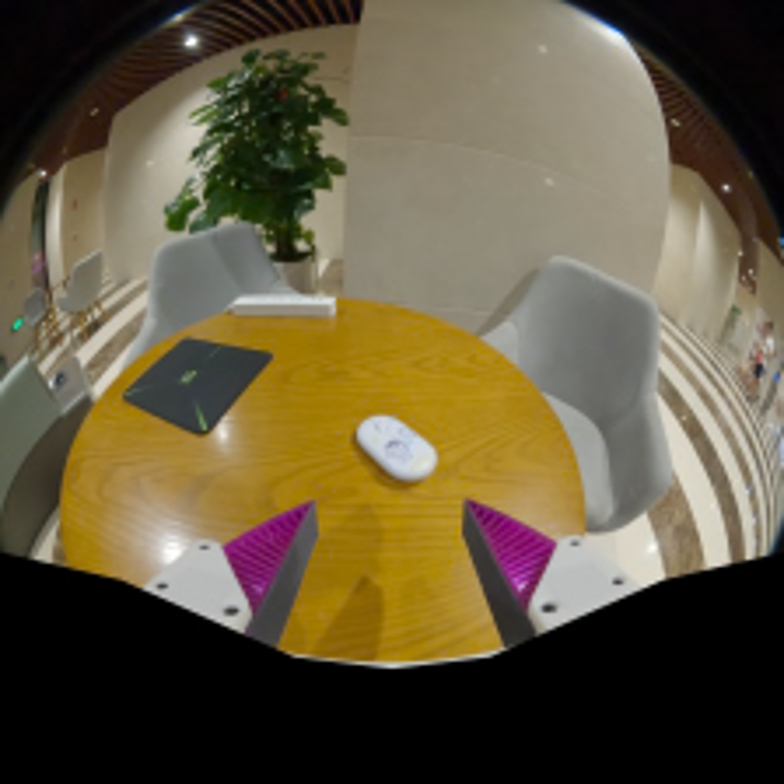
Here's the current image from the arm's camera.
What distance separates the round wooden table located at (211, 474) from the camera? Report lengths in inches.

12.1 inches.

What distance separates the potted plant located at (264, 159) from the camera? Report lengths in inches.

40.2 inches.

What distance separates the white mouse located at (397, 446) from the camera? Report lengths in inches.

13.3 inches.

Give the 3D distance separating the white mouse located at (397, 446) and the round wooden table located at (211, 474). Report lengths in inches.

8.8 inches.

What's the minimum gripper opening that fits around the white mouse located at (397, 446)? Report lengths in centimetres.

5.7 centimetres.

